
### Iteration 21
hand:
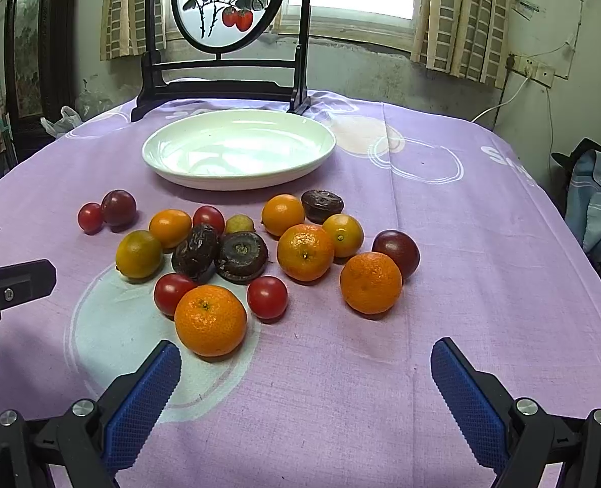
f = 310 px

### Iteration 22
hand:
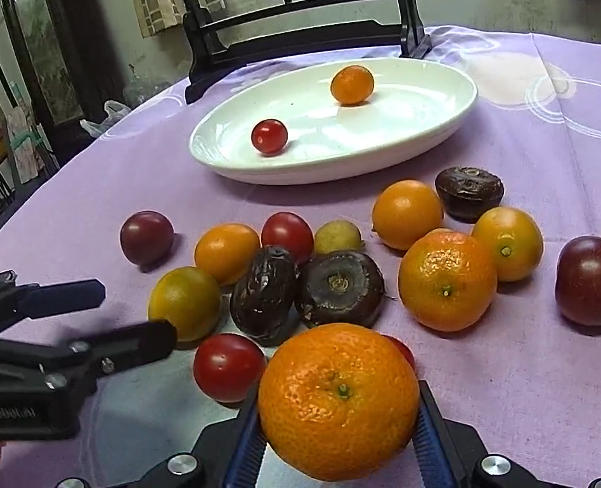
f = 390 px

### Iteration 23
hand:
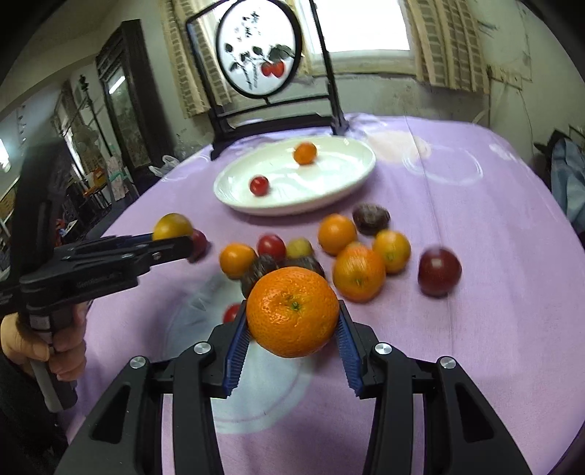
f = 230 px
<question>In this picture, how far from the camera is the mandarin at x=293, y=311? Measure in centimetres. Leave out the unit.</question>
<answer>9.3</answer>
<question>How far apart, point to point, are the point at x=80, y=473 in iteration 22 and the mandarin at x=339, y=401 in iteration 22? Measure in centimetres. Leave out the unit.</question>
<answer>16.2</answer>
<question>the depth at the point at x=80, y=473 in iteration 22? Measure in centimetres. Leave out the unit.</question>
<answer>15.3</answer>
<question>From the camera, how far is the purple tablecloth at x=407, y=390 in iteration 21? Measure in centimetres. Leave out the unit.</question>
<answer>17.3</answer>
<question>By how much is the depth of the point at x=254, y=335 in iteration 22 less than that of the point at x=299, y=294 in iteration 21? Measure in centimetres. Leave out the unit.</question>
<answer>5.3</answer>
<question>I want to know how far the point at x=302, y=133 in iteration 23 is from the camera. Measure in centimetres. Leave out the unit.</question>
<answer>52.6</answer>
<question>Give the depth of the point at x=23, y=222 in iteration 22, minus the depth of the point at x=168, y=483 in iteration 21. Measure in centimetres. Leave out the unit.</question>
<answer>31.1</answer>
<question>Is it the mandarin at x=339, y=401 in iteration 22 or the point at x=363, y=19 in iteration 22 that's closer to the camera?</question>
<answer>mandarin at x=339, y=401 in iteration 22</answer>
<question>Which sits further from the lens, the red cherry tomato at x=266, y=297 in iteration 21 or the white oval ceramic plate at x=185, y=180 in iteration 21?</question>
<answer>white oval ceramic plate</answer>
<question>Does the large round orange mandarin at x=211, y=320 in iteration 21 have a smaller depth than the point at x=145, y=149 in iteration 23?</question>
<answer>yes</answer>
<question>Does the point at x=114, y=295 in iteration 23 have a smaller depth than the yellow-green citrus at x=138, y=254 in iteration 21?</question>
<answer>no</answer>
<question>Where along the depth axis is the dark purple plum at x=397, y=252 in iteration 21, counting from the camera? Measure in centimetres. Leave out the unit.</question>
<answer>23.2</answer>
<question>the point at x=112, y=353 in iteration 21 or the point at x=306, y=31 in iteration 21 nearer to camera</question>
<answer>point at x=112, y=353 in iteration 21</answer>
